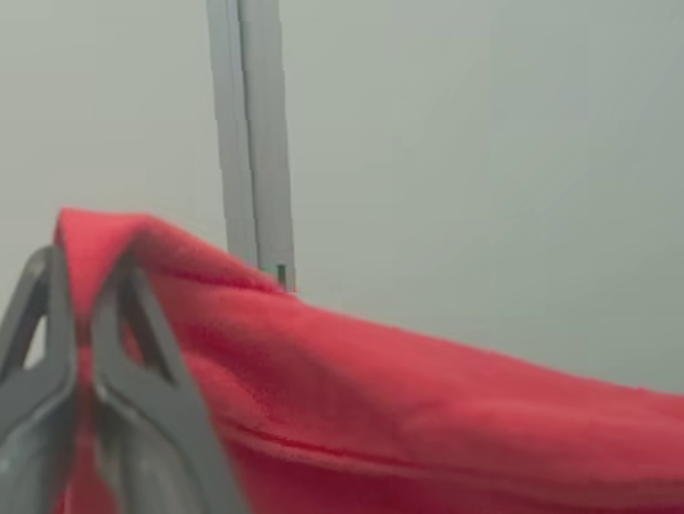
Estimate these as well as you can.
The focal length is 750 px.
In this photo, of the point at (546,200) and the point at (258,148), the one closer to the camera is the point at (258,148).
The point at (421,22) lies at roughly 30.3 inches from the camera.
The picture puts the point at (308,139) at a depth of 28.7 inches.
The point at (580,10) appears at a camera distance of 34.1 inches.
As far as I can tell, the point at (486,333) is 34.4 inches from the camera.
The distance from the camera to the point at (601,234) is 36.7 inches.
